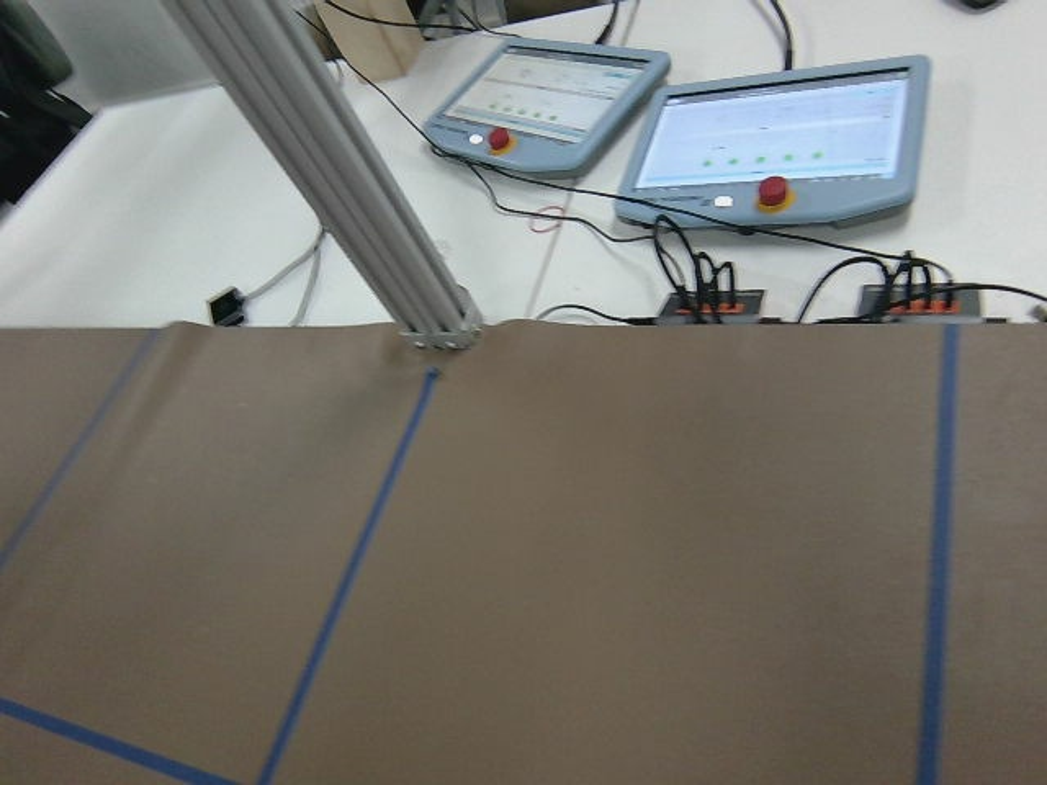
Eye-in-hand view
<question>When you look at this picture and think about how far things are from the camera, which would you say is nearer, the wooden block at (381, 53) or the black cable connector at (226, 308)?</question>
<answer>black cable connector</answer>
